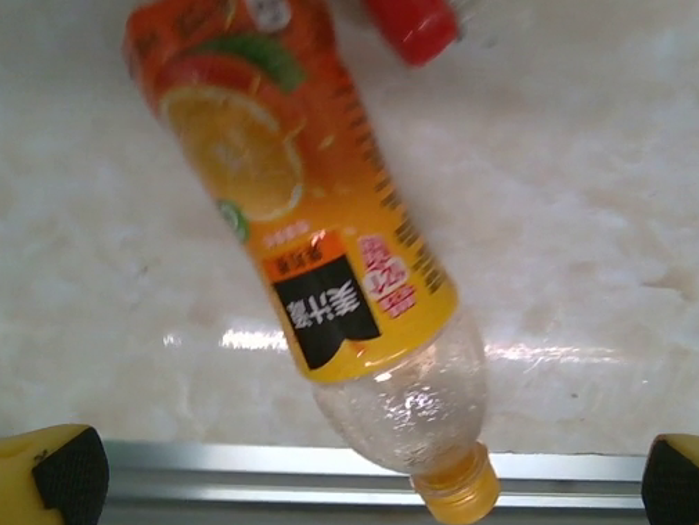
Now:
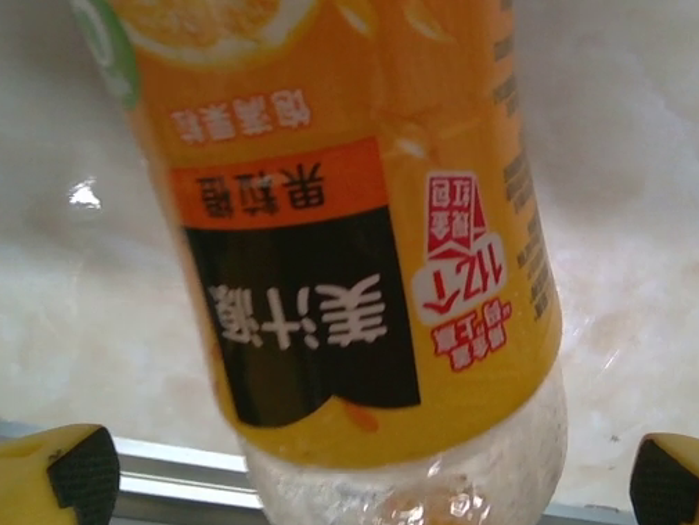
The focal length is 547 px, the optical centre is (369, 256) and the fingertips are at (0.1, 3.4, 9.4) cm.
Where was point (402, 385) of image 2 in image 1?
[370, 327]
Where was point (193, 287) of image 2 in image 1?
[279, 310]
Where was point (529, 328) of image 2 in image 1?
[427, 297]
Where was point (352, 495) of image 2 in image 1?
[366, 391]
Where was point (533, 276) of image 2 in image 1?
[426, 274]
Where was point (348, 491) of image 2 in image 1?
[363, 389]
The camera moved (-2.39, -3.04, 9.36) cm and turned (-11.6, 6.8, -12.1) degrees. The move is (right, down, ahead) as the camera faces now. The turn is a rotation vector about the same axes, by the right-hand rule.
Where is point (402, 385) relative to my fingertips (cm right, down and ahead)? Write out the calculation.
Match in image 1: (370, 327)
Lens distortion: small
Corrected for the turn = (370, 327) rotated by (11.6, -6.8, 12.1) degrees = (302, 208)
Parallax in y = 208 - 385 = -177 px
Pixels from centre = 208 - 256 = -48 px
Depth = (focal length × move down - pixels from centre × move ahead) / parallax = (547 × (-3.04) - (-48) × 9.36) / (-177) = (-1662.88 - (-449.28)) / (-177) = -1213.6 / (-177) = 6.9 cm
Right of the camera = (x - centre x) × depth / focal length = (402 - 369) × 6.9 / 547 = 0.4 cm
Down from the camera = (y - centre y) × depth / focal length = (385 - 256) × 6.9 / 547 = 1.6 cm
Offset = (right, down, depth) - fingertips = (0.4, 1.6, 6.9) - (0.1, 3.4, 9.4) = (0.3, -1.8, -2.5) cm
Between the fingers? no
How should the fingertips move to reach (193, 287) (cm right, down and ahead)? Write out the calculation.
Match in image 1: (279, 310)
Lens distortion: small
Corrected for the turn = (279, 310) rotated by (11.6, -6.8, 12.1) degrees = (213, 172)
Parallax in y = 172 - 287 = -115 px
Pixels from centre = 172 - 256 = -84 px
Depth = (focal length × move down - pixels from centre × move ahead) / parallax = (547 × (-3.04) - (-84) × 9.36) / (-115) = (-1662.88 - (-786.24)) / (-115) = -876.64 / (-115) = 7.6 cm
Right of the camera = (x - centre x) × depth / focal length = (193 - 369) × 7.6 / 547 = -2.4 cm
Down from the camera = (y - centre y) × depth / focal length = (287 - 256) × 7.6 / 547 = 0.4 cm
Offset = (right, down, depth) - fingertips = (-2.4, 0.4, 7.6) - (0.1, 3.4, 9.4) = (-2.5, -3.0, -1.8) cm
Between the fingers? no
